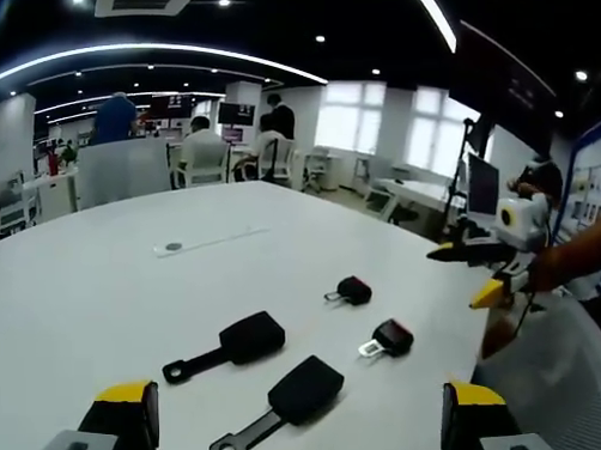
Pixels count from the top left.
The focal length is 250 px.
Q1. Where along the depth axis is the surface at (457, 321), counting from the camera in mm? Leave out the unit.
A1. 380

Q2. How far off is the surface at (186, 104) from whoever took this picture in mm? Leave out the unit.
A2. 3316

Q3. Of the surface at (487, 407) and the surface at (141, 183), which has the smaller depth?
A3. surface at (487, 407)

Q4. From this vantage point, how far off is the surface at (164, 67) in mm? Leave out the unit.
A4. 4256

